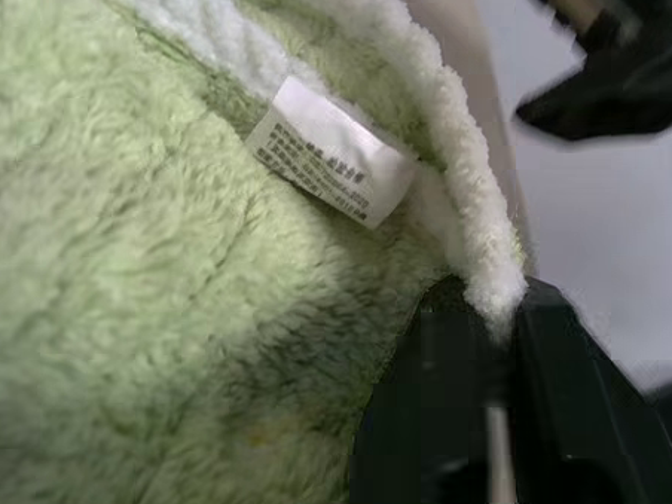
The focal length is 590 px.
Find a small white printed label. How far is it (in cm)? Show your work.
Position in the image: (330, 152)
Opposite edges: (266, 113), (402, 199)
Size in the image = sqrt((402 - 266)^2 + (199 - 113)^2) = 161 px
Actual size ≈ 2.5 cm
Distance from the camera = focal length * actual size / size in the image = 590 * 2.5 / 161 = 9.2 cm
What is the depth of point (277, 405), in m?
0.078
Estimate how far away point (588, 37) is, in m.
0.167
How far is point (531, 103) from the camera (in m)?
0.092
